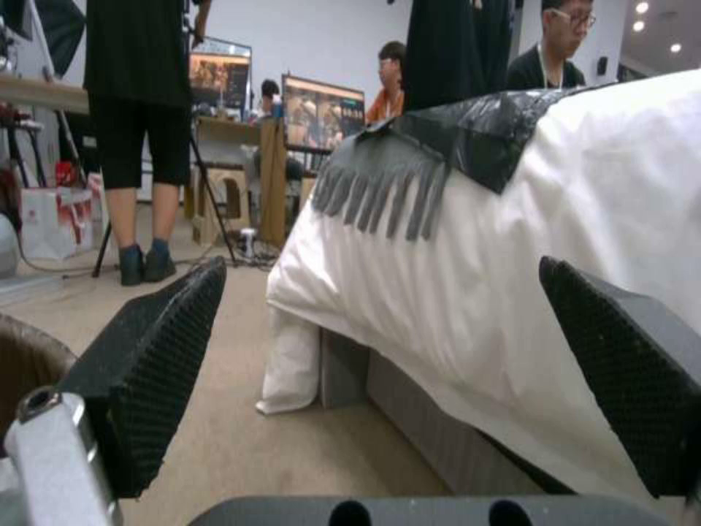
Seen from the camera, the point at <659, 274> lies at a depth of 26.2 centimetres.
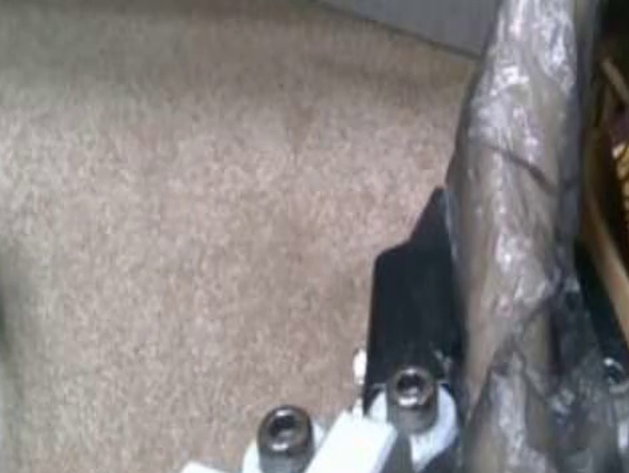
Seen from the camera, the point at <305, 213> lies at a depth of 45.1 centimetres.
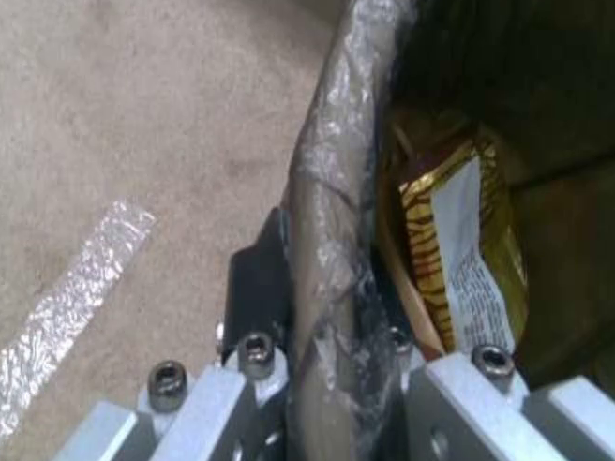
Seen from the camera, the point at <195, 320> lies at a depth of 42.2 centimetres.
